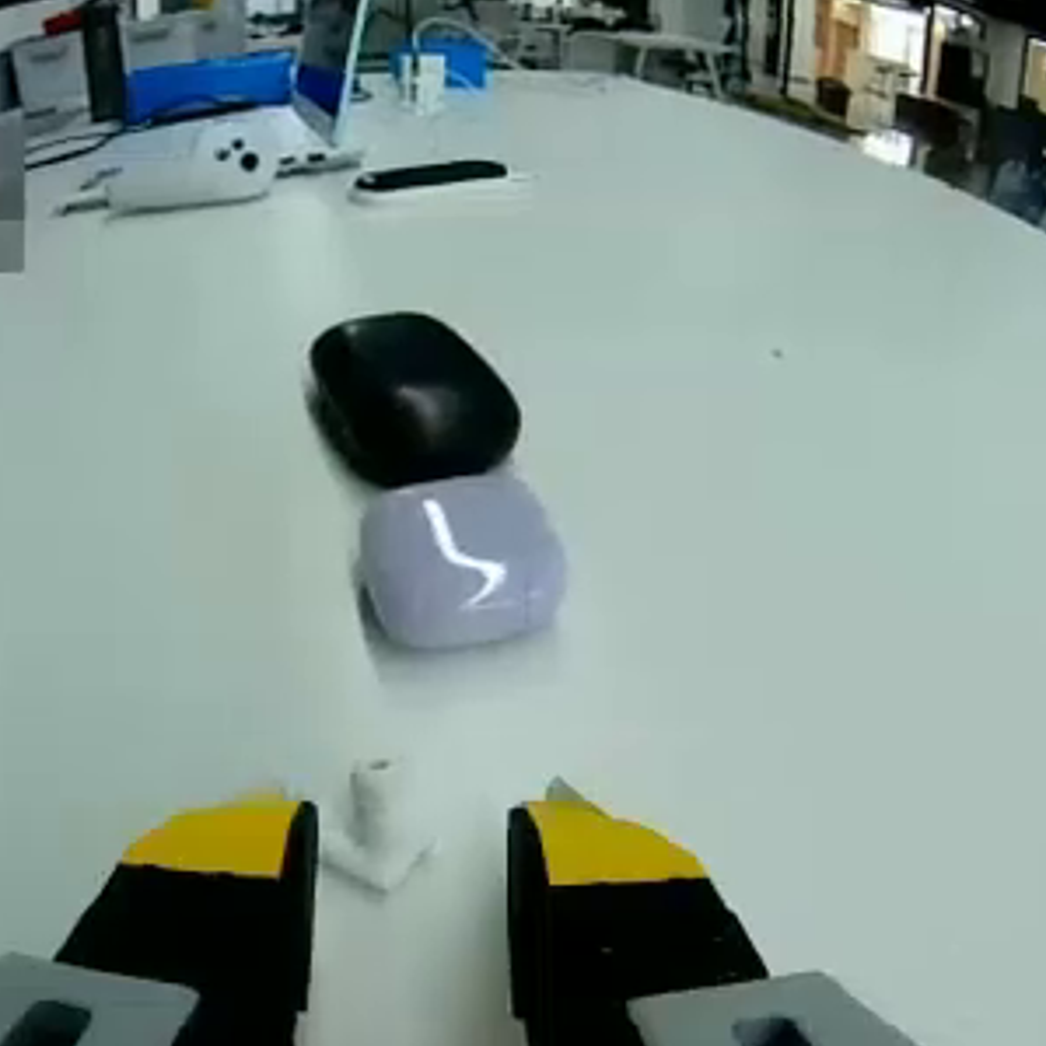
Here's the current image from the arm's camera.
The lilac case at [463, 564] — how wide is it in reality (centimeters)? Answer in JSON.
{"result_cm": 5}
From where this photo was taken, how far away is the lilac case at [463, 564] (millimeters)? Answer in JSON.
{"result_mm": 169}
